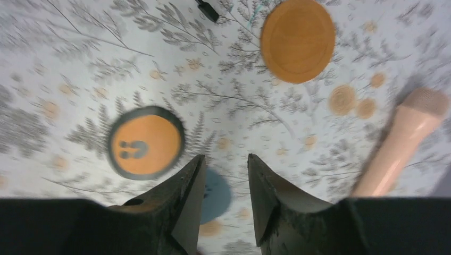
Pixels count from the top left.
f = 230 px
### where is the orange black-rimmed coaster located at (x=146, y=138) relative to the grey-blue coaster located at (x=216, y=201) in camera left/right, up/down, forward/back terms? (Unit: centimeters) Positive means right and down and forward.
-7.6, -8.3, -4.3

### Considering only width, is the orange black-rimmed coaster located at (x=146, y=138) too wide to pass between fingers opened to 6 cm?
yes

